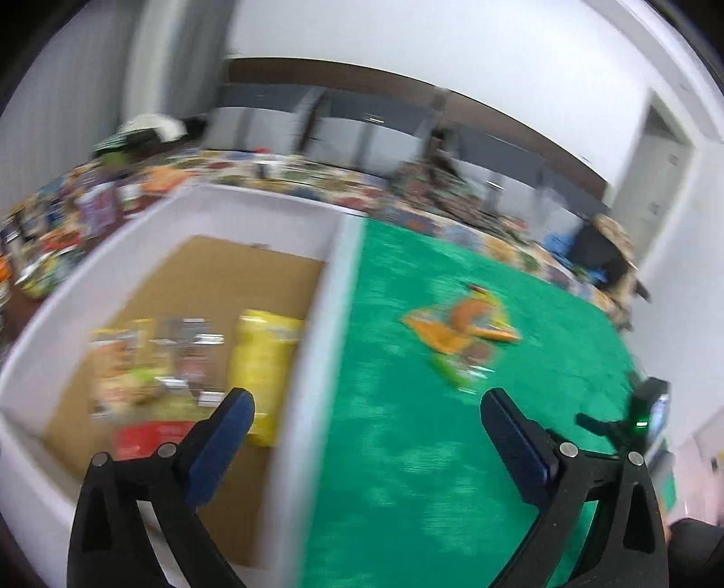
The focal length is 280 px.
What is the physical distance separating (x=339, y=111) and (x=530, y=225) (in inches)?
43.85

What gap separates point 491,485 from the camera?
247 millimetres

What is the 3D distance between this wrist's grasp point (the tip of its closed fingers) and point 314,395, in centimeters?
7.4

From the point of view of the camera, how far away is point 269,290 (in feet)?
1.26

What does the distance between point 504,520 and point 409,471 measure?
0.13 m

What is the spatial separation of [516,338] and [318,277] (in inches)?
13.70

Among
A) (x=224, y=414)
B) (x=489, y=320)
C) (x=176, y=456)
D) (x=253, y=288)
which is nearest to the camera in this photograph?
(x=176, y=456)

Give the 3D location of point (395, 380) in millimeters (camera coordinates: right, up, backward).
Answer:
(37, -84, -331)

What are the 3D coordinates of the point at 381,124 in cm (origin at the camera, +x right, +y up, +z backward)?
(7.5, 86.9, -108.8)

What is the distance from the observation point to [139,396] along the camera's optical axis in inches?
8.34

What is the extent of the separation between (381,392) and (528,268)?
0.89 m

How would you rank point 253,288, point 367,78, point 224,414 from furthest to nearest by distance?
point 367,78 → point 253,288 → point 224,414

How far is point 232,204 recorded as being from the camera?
1.323 ft

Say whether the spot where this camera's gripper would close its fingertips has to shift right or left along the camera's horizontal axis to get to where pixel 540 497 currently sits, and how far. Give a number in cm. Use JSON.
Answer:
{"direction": "right", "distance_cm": 5.1}

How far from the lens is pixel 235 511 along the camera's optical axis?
0.17 m

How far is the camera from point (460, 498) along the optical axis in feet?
0.76

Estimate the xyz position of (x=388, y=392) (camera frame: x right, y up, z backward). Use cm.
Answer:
(2.7, -9.5, -31.6)

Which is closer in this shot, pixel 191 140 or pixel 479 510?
pixel 479 510

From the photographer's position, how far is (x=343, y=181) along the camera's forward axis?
103.6 cm

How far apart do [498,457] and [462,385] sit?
0.11 metres

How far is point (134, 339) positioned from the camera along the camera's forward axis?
25.4 cm

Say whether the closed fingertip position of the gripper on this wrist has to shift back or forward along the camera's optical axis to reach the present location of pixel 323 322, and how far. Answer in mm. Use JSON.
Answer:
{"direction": "forward", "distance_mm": 113}

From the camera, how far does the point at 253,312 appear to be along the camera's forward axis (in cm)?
33.3

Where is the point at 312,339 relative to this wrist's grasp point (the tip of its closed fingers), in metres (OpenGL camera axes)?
(-0.044, 0.012, -0.098)

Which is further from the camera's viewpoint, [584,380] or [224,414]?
[584,380]

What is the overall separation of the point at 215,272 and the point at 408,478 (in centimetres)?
38.0

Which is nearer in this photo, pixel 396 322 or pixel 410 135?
pixel 396 322
